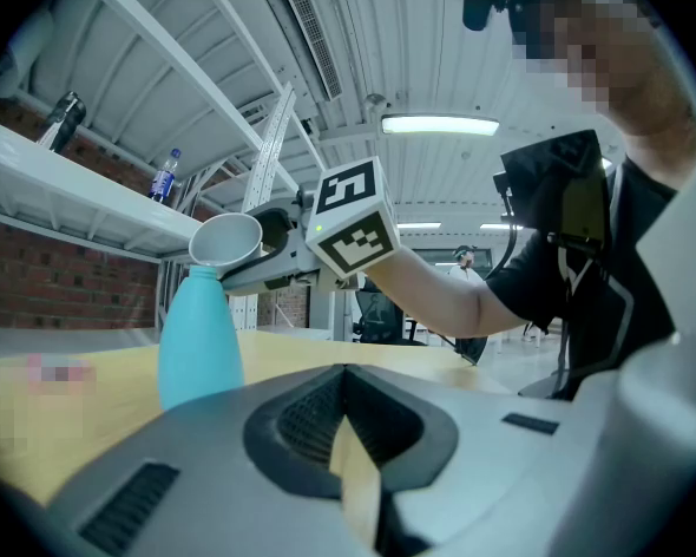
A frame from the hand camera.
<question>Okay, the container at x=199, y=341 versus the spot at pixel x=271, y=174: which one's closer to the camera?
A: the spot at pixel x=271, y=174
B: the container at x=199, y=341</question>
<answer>B</answer>
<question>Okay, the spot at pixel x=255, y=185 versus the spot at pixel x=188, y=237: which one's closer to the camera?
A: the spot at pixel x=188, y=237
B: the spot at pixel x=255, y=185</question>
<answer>A</answer>
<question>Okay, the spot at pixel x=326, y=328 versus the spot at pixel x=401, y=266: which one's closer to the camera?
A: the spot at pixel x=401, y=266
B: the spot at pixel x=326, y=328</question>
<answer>A</answer>
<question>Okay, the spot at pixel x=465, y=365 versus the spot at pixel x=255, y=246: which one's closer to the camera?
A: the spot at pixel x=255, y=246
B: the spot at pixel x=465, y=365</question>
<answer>A</answer>
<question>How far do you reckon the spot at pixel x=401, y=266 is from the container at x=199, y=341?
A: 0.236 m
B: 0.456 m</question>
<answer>A</answer>
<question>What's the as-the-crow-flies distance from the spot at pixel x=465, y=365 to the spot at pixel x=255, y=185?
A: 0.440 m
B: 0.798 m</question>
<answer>B</answer>
